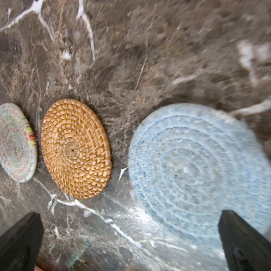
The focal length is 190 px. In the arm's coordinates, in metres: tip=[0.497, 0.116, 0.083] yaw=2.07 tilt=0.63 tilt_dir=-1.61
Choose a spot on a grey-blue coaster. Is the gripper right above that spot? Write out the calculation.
Grey-blue coaster: at (204, 170)
Where the gripper would land: (171, 173)
Error right in the picture ~ 0.025 m
Error up in the picture ~ 0.008 m
Picture right, in the arm's axes = (cos(yaw), sin(yaw)) = (cos(2.07), sin(2.07)) = (-0.479, 0.878)
Picture up, in the arm's axes = (-sin(yaw), cos(yaw)) = (-0.878, -0.479)
Move = error right * picture right + error up * picture up = 0.025 * (-0.479, 0.878) + 0.008 * (-0.878, -0.479) = (-0.019, 0.018) m
New position = tip + move = (0.497, 0.116) + (-0.019, 0.018) = (0.478, 0.134) m
Length of the move = sqrt((-0.019)**2 + 0.018**2) = 0.026 m
Lined up (within 0.02 m)? 0.026 >= 0.02, so no
